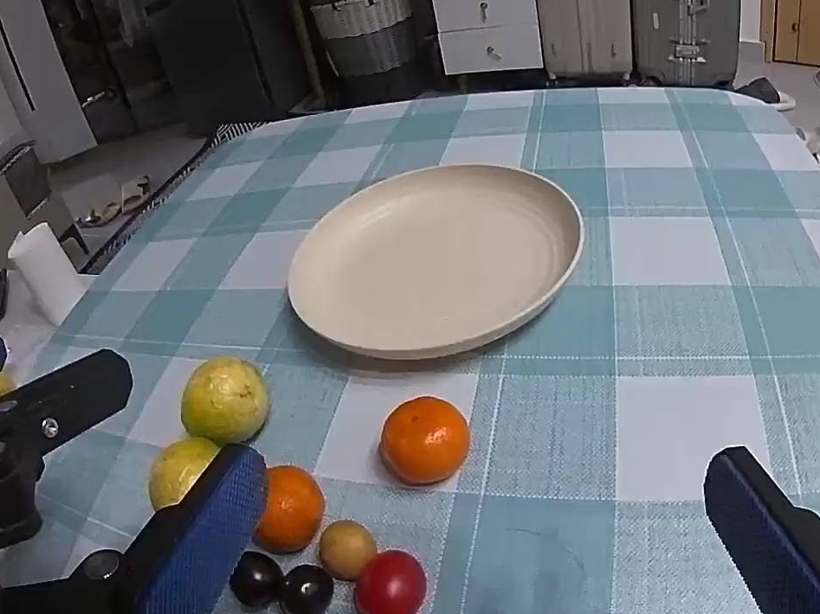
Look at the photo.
**Would moving the round orange near (425, 435) leftward in the camera view bring it horizontally closer to the yellow-green fruit near (223, 396)?**
Yes.

**Which way should the yellow-green fruit near (223, 396) slide to get farther from the centre of the photo, right or left?**
Left.

